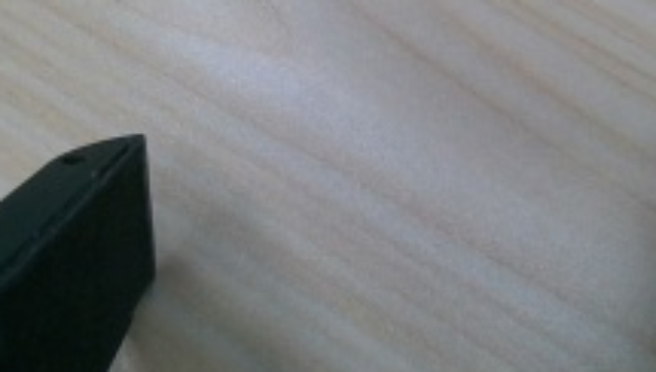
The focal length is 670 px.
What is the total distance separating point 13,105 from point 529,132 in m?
0.089

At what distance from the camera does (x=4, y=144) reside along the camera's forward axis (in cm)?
11.5

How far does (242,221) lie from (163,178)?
16 millimetres

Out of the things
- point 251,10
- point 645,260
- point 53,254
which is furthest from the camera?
point 251,10

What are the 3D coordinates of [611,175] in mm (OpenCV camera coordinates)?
(46, -2, 106)

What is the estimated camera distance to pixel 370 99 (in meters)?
0.114

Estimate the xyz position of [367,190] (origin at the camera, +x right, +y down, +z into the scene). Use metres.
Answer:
(0.007, 0.001, 0.108)

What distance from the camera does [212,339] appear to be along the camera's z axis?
3.95 inches

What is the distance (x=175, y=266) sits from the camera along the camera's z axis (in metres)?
0.105

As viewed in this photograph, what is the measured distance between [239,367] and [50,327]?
39 millimetres

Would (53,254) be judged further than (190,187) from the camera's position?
No

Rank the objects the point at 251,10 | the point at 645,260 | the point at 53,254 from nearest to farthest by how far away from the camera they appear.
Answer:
the point at 53,254 → the point at 645,260 → the point at 251,10

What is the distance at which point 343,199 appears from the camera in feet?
0.352

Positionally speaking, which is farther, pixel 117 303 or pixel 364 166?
pixel 364 166

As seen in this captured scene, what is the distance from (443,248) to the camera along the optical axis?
0.103 metres

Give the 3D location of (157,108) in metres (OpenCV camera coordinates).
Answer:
(-0.029, -0.014, 0.116)

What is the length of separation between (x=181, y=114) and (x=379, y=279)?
44mm

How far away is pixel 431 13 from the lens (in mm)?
120

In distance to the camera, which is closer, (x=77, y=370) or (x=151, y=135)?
(x=77, y=370)

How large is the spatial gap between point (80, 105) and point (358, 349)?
2.48 inches

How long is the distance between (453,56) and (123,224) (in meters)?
0.066

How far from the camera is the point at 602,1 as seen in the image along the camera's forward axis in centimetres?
11.9

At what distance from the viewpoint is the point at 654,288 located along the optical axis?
9.9 cm
